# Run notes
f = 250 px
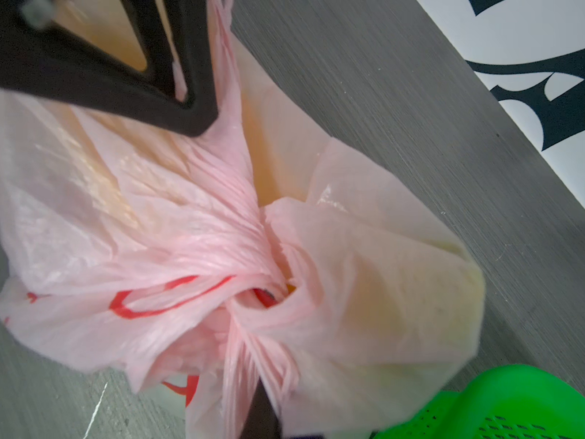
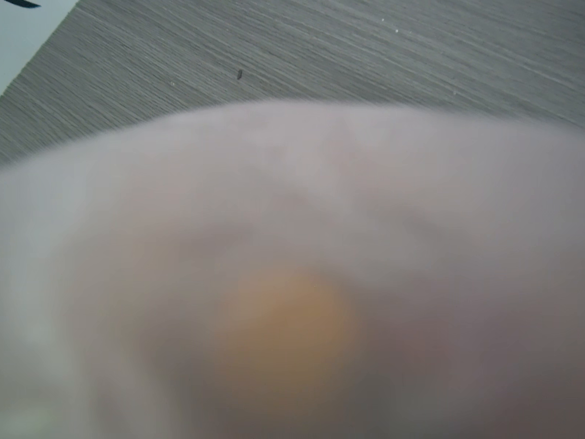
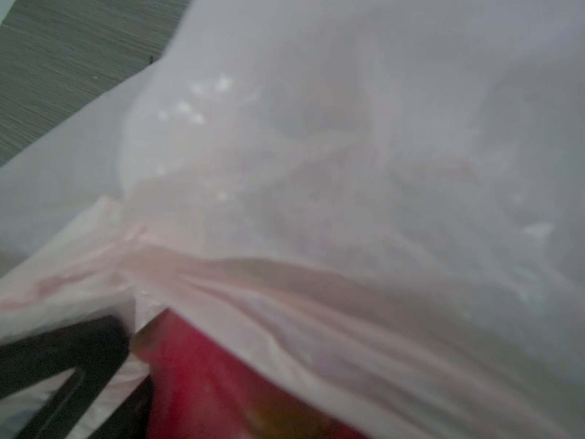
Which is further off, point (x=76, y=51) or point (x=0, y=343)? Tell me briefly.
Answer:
Probably point (x=76, y=51).
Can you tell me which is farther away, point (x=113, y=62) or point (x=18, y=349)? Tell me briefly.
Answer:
Looks like point (x=113, y=62).
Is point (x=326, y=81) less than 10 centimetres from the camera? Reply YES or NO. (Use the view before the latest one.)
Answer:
NO
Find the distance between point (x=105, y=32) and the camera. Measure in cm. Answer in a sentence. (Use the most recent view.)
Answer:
The camera is 24.1 centimetres from point (x=105, y=32).
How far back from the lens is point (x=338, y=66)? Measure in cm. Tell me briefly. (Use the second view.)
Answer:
About 20.0 centimetres from the camera.
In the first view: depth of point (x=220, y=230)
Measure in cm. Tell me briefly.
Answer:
8.0 centimetres.
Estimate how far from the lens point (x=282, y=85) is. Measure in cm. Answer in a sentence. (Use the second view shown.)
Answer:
That's 20.0 centimetres.
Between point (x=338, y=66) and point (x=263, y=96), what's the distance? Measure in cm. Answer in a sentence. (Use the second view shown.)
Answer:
The distance is about 6.5 centimetres.
